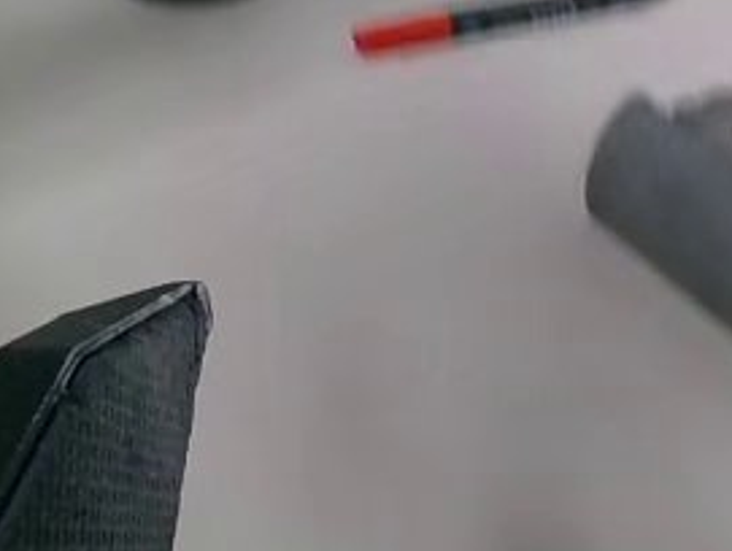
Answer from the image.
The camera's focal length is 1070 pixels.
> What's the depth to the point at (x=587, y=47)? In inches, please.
14.4 inches
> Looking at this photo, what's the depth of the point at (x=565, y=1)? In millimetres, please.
384 millimetres
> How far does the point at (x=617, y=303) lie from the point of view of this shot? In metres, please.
0.262 metres
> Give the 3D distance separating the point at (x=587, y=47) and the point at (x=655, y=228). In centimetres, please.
12.1 centimetres
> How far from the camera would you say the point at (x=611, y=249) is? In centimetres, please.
27.8 centimetres
